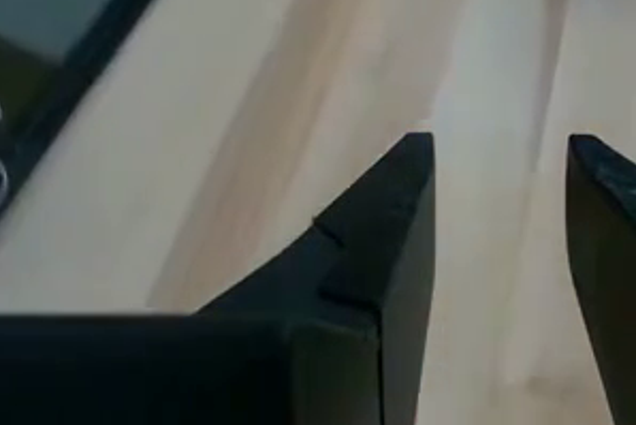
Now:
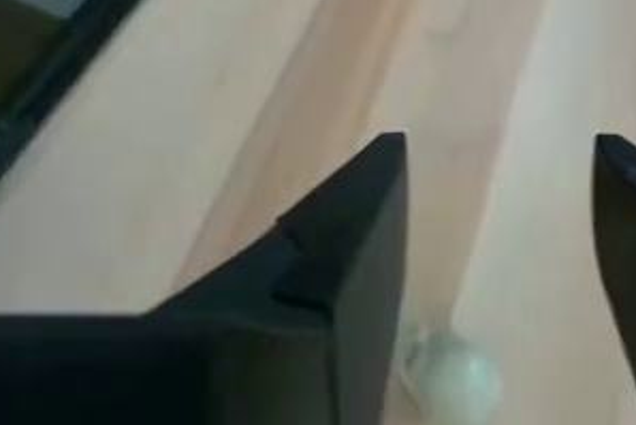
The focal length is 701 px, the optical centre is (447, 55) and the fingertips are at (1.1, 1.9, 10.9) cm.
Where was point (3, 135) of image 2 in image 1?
[18, 154]
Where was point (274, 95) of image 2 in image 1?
[237, 115]
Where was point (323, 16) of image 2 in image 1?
[276, 48]
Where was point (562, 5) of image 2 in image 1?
[474, 29]
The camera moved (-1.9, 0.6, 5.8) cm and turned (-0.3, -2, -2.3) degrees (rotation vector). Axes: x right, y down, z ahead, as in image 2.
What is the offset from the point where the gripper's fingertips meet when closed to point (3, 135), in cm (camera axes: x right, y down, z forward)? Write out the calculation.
In image 1: (18, 154)
Lens distortion: small
With the camera's turn undone = (18, 154) rotated by (0.3, 2, 2.3) degrees = (48, 132)
Shift in x = 48 - 3 = 45 px
Pixels from centre = 48 - 447 = -399 px
Depth = (focal length * move right - pixels from centre * move ahead) / shift = (701 * (-1.9) - (-399) * 5.8) / 45 = (-1331.9 - (-2314.2)) / 45 = 982.3 / 45 = 21.8 cm
Right of the camera ~ -14.0 cm
Down from the camera ~ 2.5 cm
Offset = (right, down, depth) - fingertips = (-14.0, 2.5, 21.8) - (1.1, 1.9, 10.9) = (-15.1, 0.6, 10.9) cm
Between the fingers? no
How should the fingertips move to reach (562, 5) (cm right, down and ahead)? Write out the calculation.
In image 1: (474, 29)
Lens distortion: small
With the camera's turn undone = (474, 29) rotated by (0.3, 2, 2.3) degrees = (500, 27)
Shift in x = 500 - 562 = -62 px
Pixels from centre = 500 - 447 = 53 px
Depth = (focal length * move right - pixels from centre * move ahead) / shift = (701 * (-1.9) - 53 * 5.8) / (-62) = (-1331.9 - 307.4) / (-62) = -1639.3 / (-62) = 26.4 cm
Right of the camera = (x - centre x) * depth / focal length = (562 - 447) * 26.4 / 701 = 4.3 cm
Down from the camera = (y - centre y) * depth / focal length = (5 - 55) * 26.4 / 701 = -1.9 cm
Offset = (right, down, depth) - fingertips = (4.3, -1.9, 26.4) - (1.1, 1.9, 10.9) = (3.2, -3.8, 15.5) cm
Between the fingers? no
